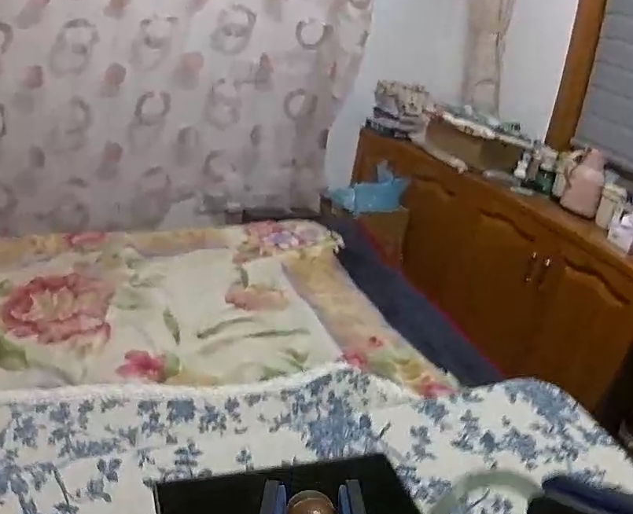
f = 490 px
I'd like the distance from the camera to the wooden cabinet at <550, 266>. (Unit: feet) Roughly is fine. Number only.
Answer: 5
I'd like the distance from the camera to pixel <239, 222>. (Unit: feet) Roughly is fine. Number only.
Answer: 7
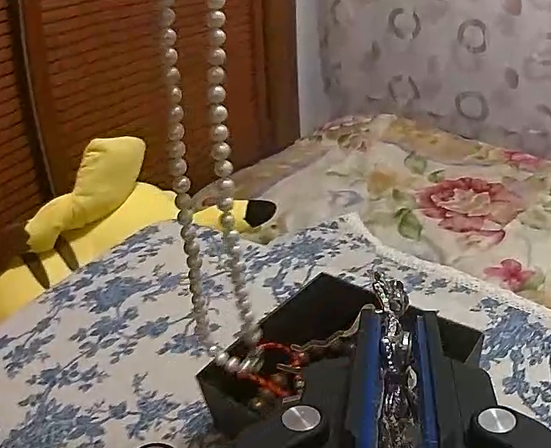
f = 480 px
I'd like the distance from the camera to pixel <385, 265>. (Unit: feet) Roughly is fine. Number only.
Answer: 3
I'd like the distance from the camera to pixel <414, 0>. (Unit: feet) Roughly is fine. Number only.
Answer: 6
